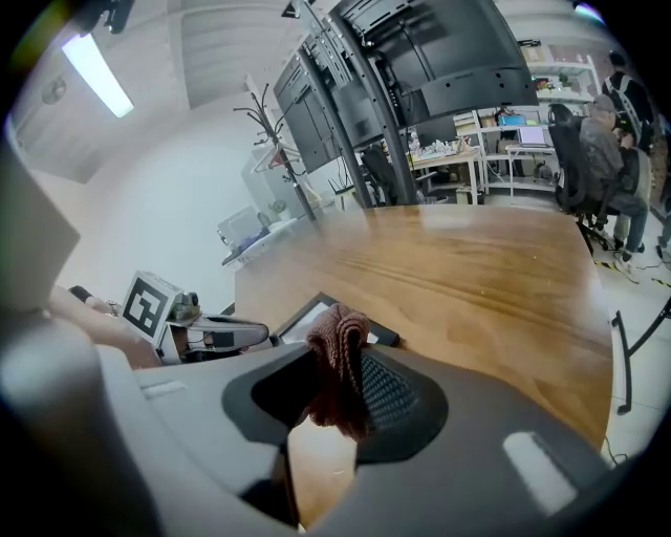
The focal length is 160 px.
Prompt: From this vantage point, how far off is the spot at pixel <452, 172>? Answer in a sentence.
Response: The depth of the spot at pixel <452, 172> is 2.086 metres.

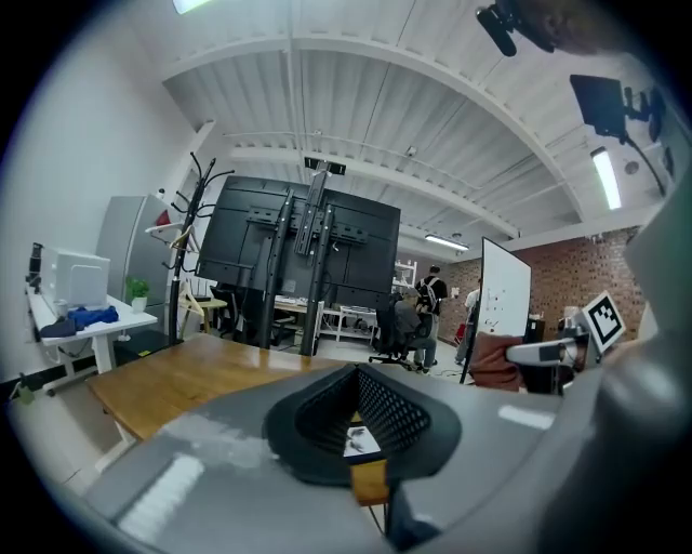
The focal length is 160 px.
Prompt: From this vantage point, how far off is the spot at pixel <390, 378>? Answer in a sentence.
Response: The depth of the spot at pixel <390, 378> is 0.087 metres.

